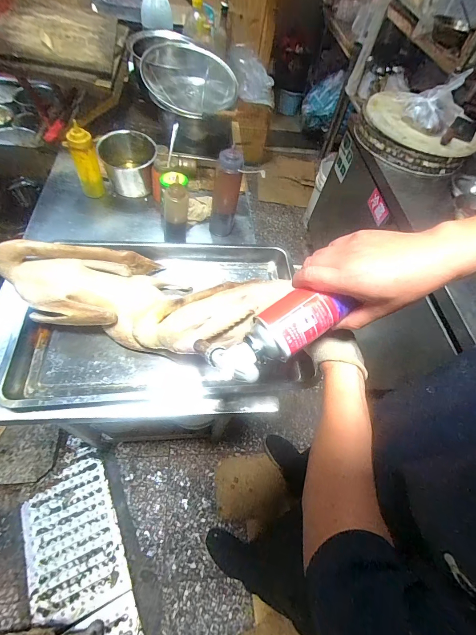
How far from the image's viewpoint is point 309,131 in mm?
2339

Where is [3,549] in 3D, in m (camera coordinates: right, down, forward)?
(-0.821, 0.810, 1.054)

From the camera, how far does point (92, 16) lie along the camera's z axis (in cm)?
107.4

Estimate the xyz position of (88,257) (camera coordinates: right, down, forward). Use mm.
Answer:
(-309, -124, 622)

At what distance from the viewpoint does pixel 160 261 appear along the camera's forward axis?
763 millimetres

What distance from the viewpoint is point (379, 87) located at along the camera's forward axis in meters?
2.063

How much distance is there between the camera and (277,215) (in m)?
2.113

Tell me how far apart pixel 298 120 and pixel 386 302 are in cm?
241.8

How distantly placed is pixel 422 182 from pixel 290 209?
3.537ft

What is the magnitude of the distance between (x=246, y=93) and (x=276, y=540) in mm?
2374

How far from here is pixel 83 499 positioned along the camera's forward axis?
44.81 inches

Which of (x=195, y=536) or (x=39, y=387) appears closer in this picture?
(x=39, y=387)

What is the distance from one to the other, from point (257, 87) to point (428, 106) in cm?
136.0

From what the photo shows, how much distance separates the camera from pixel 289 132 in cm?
225.0

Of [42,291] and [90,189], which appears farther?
[90,189]

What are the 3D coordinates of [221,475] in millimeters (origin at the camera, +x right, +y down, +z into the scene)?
(-66, 637, 1216)

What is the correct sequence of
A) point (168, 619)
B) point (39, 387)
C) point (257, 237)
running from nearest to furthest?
point (39, 387)
point (168, 619)
point (257, 237)

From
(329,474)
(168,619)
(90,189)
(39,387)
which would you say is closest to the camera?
(329,474)

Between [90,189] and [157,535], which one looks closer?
[90,189]

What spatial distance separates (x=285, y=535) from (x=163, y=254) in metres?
1.079

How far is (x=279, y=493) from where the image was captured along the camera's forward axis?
1.178 meters

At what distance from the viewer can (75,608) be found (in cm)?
97.8

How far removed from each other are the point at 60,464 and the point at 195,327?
3.467 ft
